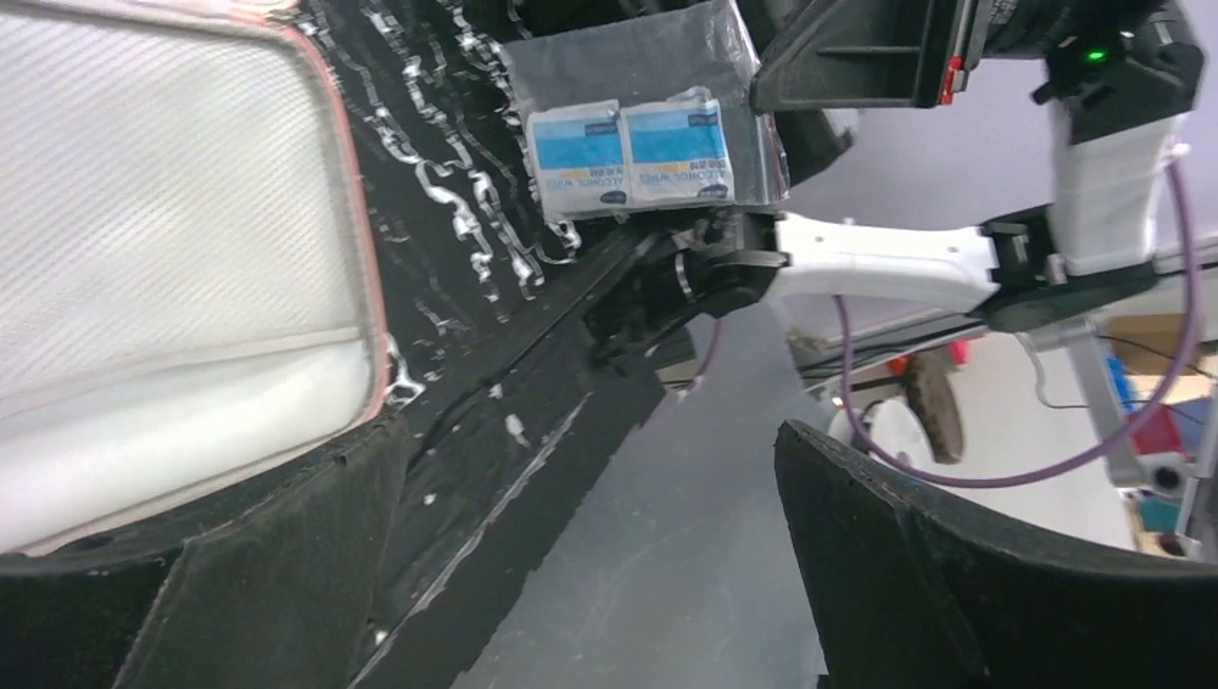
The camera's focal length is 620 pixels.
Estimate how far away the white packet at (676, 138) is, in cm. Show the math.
Physical size ≈ 5.0 cm
Endpoints: (672, 97), (684, 204)
Size in pixels = √((684 − 672)² + (204 − 97)²) = 108 px
Distance = focal length × physical size ÷ size in pixels = 620 × 5.0 ÷ 108 = 28.7 cm
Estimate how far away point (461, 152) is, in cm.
49.9
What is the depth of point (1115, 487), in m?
0.746
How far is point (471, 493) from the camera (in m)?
0.423
